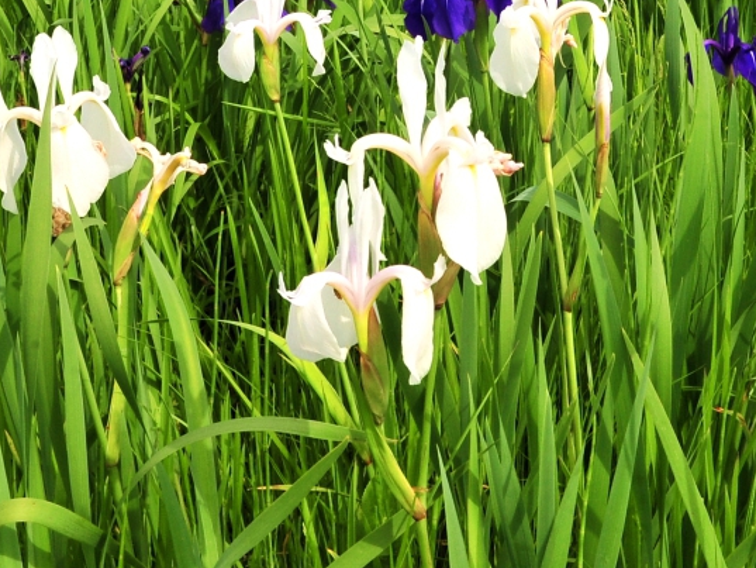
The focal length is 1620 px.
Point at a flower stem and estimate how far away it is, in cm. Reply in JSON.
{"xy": [566, 303], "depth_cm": 97.1}
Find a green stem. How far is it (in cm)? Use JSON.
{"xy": [296, 186], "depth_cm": 107.9}
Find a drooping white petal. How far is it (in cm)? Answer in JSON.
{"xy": [472, 210], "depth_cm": 77.7}
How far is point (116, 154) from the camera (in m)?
0.931
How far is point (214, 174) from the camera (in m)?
1.433
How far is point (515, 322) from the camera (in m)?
0.959
